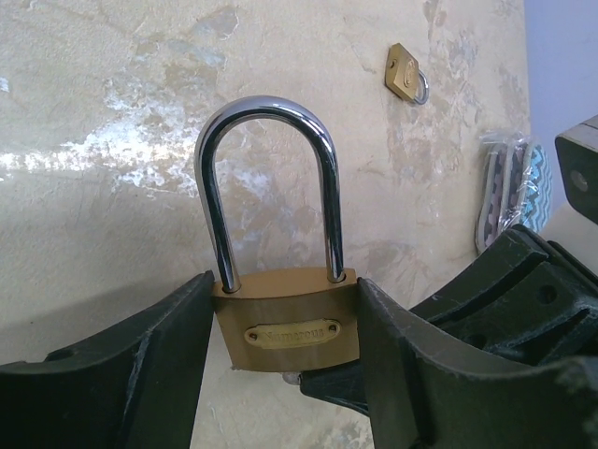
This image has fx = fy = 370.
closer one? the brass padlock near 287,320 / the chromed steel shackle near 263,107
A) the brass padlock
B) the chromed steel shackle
B) the chromed steel shackle
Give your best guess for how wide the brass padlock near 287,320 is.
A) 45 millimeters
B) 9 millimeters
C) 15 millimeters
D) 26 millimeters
A) 45 millimeters
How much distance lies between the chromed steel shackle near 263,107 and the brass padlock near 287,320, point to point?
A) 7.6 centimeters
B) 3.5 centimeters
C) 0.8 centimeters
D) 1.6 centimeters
A) 7.6 centimeters
